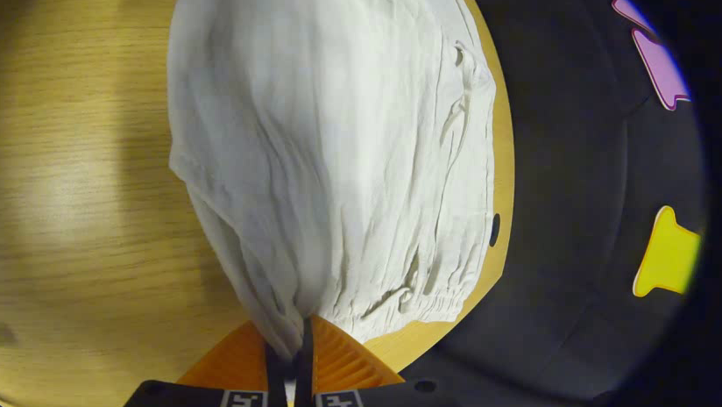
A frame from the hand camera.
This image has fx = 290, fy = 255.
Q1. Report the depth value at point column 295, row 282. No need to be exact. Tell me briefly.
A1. Looks like 119 millimeters.

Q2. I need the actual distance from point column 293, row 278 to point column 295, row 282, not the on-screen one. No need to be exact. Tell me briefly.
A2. ~3 millimeters

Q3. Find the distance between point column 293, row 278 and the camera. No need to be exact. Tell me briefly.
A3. It's 118 millimeters away.

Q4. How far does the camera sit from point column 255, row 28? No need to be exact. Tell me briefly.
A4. It's about 90 millimeters away.

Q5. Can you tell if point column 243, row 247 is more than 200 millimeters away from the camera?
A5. no

